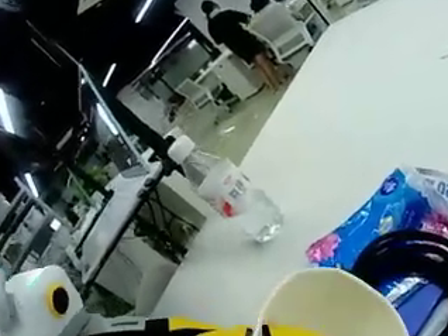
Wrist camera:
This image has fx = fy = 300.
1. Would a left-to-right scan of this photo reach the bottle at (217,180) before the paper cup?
yes
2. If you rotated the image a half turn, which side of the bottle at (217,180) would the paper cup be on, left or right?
left
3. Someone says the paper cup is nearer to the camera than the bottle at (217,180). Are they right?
yes
